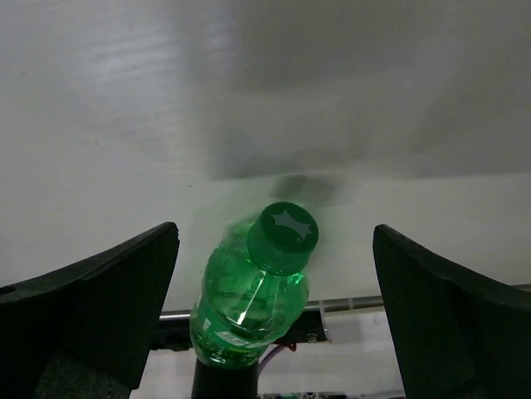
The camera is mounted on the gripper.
(1) Where in the image do you see a green bottle, and how far from the camera (in m)?
Solution: (254, 303), 0.178 meters
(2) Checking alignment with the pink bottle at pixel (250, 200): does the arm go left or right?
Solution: no pink bottle in view
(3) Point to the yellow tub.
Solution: not in frame
